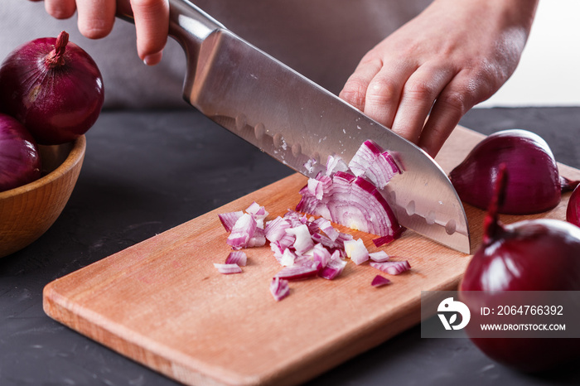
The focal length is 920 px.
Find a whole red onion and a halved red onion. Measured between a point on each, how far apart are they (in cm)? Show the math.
Whole red onion: at (522, 271), depth ≈ 40.9 cm
Halved red onion: at (352, 205), depth ≈ 52.7 cm
Offset across the image ≈ 7.3 cm
Depth offset = 52.7 - 40.9 = 11.8 cm
Total distance = √(offset across the image² + depth offset²) = √(7.3² + 11.8²) = 13.9 cm
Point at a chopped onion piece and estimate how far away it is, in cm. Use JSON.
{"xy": [374, 164], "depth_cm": 52.1}
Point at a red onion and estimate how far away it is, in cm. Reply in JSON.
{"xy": [520, 169], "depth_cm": 53.0}
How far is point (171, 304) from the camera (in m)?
0.466
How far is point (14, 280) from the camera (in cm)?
49.9
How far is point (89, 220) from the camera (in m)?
0.554
